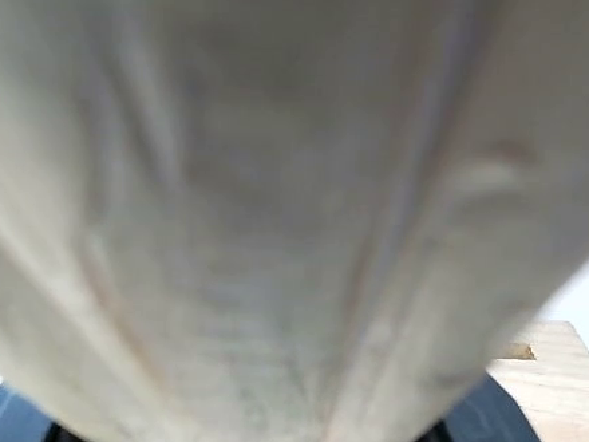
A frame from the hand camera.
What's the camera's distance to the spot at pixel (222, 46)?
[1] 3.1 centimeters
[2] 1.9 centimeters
[1] 3.1 centimeters
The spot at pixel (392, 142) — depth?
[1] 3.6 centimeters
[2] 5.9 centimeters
[1] 3.6 centimeters
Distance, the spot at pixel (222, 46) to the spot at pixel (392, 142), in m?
0.016 meters
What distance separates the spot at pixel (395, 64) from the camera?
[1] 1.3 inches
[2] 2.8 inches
[1] 1.3 inches
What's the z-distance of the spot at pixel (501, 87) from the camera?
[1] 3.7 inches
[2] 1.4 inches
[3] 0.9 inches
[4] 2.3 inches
[2] 1.4 inches
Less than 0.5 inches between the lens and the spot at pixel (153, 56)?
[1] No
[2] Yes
[1] No
